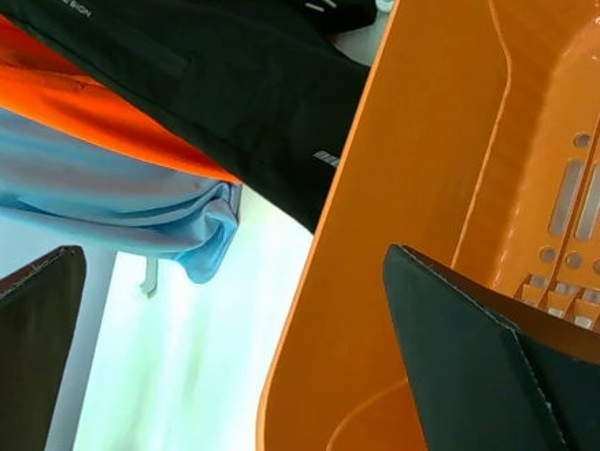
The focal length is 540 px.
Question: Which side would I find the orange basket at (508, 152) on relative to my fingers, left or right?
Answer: right

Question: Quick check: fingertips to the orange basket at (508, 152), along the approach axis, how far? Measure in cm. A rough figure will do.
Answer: 16

